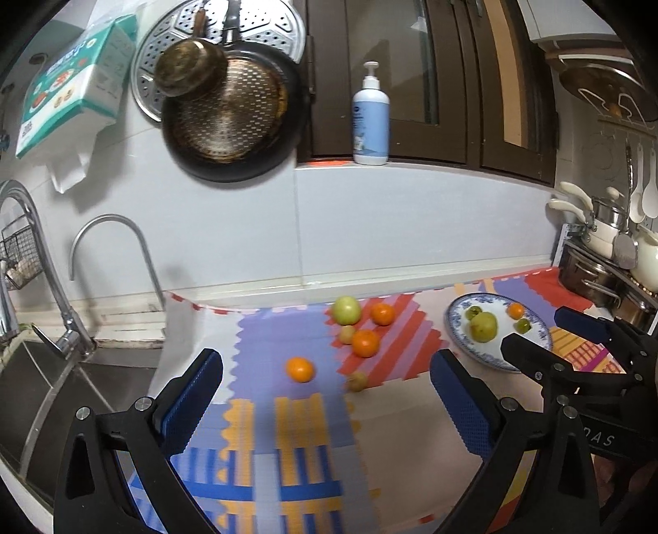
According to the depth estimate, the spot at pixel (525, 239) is 48.5 centimeters from the camera.
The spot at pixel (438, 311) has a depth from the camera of 43.1 centimeters.
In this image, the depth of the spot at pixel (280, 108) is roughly 27.1 centimeters.
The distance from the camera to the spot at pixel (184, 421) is 6.8 centimeters.
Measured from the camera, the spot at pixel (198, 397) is 8.0 centimeters away.
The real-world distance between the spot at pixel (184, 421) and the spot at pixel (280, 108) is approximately 34.0 centimeters.
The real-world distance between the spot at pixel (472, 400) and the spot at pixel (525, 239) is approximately 62.9 centimeters.
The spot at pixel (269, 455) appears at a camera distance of 21.3 centimeters.
